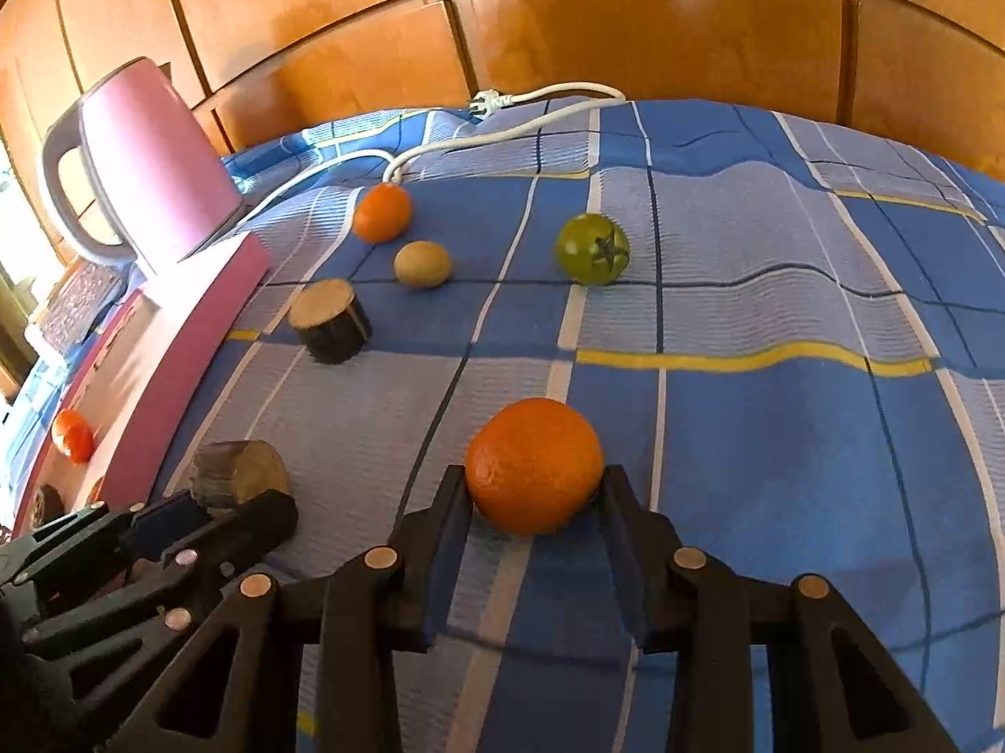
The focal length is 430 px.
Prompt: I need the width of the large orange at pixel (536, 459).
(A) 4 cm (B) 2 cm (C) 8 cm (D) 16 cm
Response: A

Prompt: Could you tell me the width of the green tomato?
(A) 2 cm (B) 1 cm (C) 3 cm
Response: C

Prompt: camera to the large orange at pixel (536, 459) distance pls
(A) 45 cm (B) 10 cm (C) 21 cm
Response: B

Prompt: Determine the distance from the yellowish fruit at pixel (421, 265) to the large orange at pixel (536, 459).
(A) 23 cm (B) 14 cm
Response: B

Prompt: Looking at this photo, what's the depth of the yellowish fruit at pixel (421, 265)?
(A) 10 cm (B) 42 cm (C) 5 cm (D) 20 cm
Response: D

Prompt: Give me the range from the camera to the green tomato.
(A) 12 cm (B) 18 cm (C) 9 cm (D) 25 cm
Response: B

